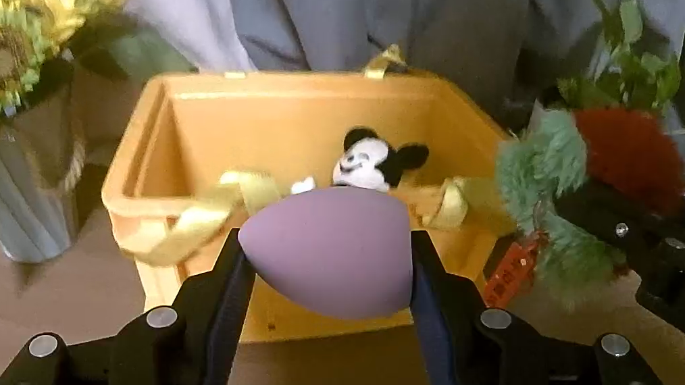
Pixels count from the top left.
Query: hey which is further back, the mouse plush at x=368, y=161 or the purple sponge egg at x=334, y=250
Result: mouse plush
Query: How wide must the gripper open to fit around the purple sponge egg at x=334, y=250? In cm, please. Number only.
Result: 4.3
